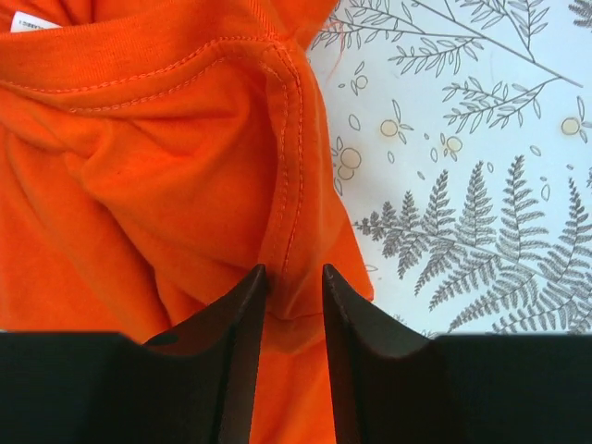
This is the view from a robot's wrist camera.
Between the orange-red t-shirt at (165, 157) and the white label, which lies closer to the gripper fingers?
The orange-red t-shirt.

